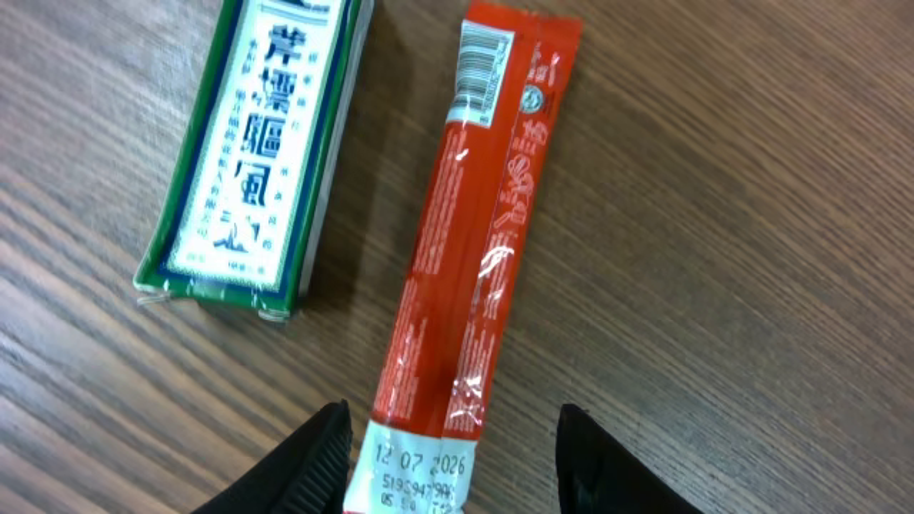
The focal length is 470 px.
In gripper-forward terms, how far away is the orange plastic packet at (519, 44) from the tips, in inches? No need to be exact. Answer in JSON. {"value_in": 3}
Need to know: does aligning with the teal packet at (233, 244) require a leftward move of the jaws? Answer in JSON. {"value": true}
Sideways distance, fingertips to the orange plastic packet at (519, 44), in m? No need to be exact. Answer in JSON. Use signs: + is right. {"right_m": 0.02}
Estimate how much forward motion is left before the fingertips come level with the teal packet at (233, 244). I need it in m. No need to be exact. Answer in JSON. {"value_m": 0.02}
